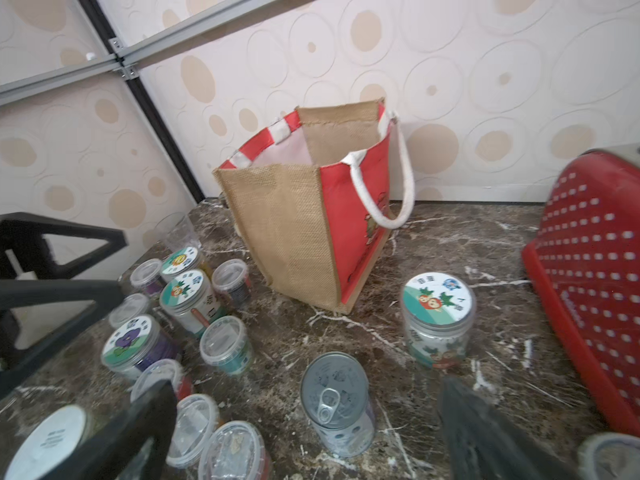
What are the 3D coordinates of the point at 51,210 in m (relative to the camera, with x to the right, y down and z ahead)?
(-0.645, -0.066, 0.610)

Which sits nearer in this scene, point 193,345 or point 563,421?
point 563,421

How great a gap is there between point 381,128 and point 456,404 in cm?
39.1

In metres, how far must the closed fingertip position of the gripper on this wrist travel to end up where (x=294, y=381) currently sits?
0.327

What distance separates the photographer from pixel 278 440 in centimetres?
33.8

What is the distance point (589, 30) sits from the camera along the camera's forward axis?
39.7cm

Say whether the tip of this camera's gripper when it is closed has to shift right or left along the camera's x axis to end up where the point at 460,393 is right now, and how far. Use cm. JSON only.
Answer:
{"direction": "right", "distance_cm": 4.7}

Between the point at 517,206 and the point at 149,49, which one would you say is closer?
the point at 517,206

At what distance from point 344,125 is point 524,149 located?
0.339m

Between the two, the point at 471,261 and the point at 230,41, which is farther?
the point at 230,41

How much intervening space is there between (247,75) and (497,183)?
60.2 cm

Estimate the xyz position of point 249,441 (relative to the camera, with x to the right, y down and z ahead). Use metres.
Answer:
(-0.077, 0.203, 0.287)

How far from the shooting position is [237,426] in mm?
298

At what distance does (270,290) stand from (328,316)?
138mm

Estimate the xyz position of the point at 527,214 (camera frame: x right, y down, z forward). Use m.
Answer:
(0.383, -0.045, 0.517)

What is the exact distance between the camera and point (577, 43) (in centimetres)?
41.0

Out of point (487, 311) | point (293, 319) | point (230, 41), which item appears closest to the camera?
point (487, 311)

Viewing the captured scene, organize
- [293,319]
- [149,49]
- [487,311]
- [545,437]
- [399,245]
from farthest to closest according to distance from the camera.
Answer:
1. [149,49]
2. [399,245]
3. [293,319]
4. [487,311]
5. [545,437]

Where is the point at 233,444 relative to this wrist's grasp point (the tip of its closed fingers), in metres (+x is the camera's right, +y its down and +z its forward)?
(-0.090, 0.157, 0.193)

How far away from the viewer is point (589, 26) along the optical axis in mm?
395

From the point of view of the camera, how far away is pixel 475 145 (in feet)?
1.792

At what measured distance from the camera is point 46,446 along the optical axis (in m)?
0.295

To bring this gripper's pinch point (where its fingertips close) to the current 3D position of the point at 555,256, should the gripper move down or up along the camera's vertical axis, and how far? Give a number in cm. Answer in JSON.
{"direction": "up", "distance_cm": 3.1}

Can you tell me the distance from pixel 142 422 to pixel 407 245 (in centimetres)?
50.8

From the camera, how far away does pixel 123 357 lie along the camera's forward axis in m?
0.378

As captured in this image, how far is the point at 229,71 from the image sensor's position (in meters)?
0.637

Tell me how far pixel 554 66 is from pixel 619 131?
0.485ft
